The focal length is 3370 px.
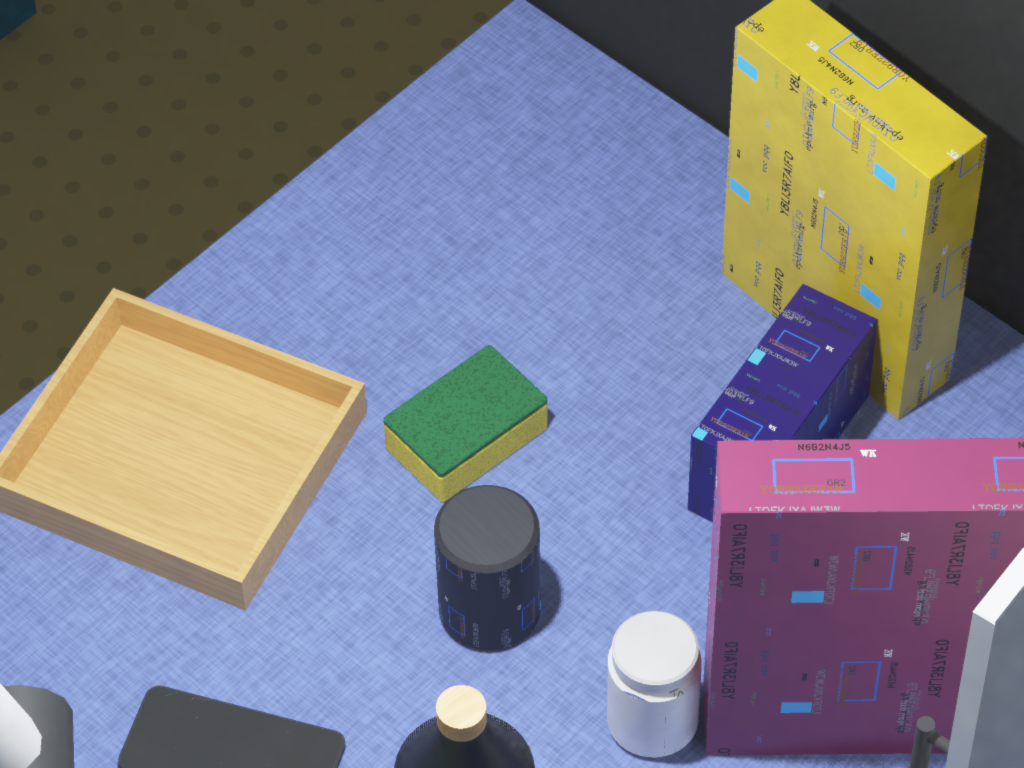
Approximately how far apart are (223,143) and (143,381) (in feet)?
4.197

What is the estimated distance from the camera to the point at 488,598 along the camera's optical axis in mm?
2354

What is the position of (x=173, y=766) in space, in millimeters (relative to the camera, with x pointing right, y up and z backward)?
(-237, -267, -2353)

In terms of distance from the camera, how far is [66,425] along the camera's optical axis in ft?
8.316

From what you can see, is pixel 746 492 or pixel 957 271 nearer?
pixel 746 492

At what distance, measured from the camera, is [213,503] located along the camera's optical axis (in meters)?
2.491

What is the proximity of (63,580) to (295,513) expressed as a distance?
0.176 m

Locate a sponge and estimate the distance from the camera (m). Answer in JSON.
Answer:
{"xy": [465, 423], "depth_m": 2.486}

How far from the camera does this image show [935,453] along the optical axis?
7.022 ft

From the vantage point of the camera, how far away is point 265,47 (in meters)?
3.893

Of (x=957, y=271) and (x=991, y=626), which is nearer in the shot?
(x=991, y=626)

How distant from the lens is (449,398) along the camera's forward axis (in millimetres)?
2500

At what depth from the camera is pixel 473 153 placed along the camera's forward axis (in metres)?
2.691

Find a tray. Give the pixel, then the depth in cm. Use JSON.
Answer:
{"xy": [178, 447], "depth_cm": 252.1}

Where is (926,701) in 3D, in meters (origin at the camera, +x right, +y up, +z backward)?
(0.283, -0.217, -2.302)

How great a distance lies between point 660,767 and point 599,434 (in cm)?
28.9

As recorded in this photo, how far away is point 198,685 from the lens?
7.879 feet

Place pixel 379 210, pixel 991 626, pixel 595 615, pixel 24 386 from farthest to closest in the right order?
pixel 24 386, pixel 379 210, pixel 595 615, pixel 991 626

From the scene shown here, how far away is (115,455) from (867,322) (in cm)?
56.8
